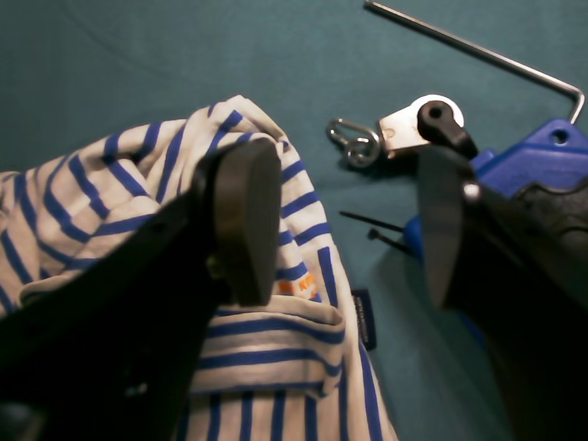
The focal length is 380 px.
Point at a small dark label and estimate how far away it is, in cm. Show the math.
Position in the image: (359, 294)
Endpoints: (359, 289), (370, 349)
Apparent span = sqrt((370 - 359)**2 + (349 - 289)**2) = 61 px
Real span ~ 3.2 cm
Distance from the camera = focal length * real span / apparent span = 380 * 3.2 / 61 = 19.9 cm
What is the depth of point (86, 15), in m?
0.257
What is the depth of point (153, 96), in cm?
24.1
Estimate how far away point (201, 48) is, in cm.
24.2
